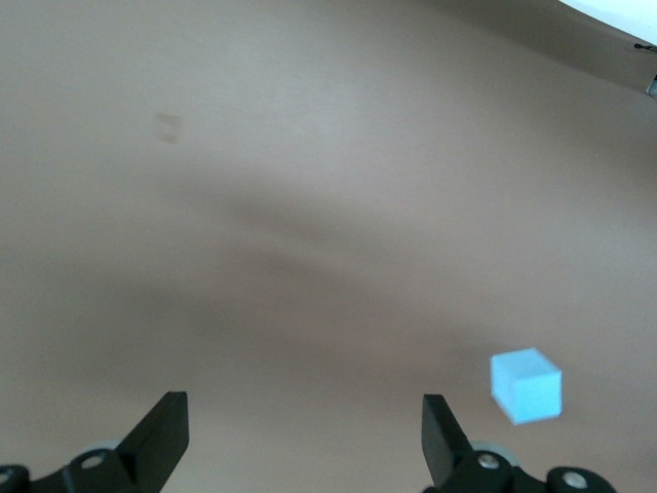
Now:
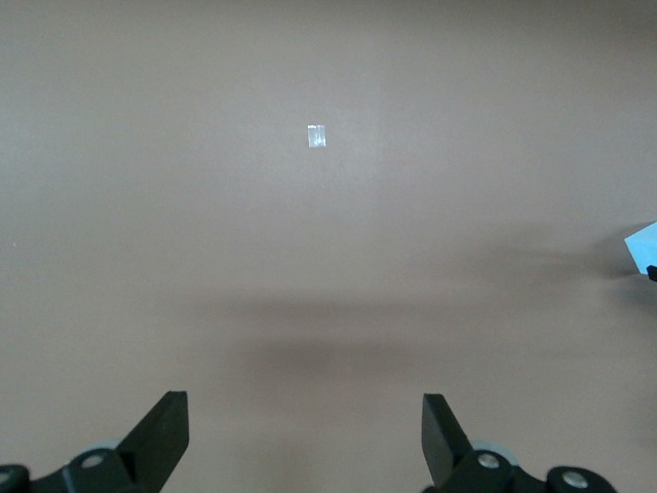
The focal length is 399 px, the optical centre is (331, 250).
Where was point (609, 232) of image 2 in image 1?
[475, 343]
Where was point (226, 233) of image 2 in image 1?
[12, 218]
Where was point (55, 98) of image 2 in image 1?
out of view
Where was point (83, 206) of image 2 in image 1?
out of view
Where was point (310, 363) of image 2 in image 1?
[97, 396]
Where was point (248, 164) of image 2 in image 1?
[62, 138]
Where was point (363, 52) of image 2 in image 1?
[255, 41]
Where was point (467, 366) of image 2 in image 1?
[281, 439]
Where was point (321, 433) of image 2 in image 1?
hidden
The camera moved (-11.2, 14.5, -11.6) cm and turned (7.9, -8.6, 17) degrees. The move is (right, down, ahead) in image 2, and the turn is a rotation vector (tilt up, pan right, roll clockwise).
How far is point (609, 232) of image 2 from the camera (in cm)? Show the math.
In image 1: (475, 343)
Lens distortion: small
Corrected for the turn = (475, 343) rotated by (-7.9, 8.6, -17) degrees = (586, 350)
Shift in y = 350 - 232 = 118 px
Pixels from centre = 350 - 250 = 100 px
Depth = (focal length * move down - pixels from centre * move ahead) / shift = (399 * 14.5 - 100 * (-11.6)) / 118 = (5785.5 - (-1160)) / 118 = 6945.5 / 118 = 58.9 cm
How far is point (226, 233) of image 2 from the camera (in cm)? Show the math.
In image 1: (12, 218)
Lens distortion: small
Corrected for the turn = (12, 218) rotated by (-7.9, 8.6, -17) degrees = (108, 351)
Shift in x = 108 - 226 = -118 px
Pixels from centre = 108 - 331 = -223 px
Depth = (focal length * move right - pixels from centre * move ahead) / shift = (399 * (-11.2) - (-223) * (-11.6)) / (-118) = (-4468.8 - 2586.8) / (-118) = -7055.6 / (-118) = 59.8 cm
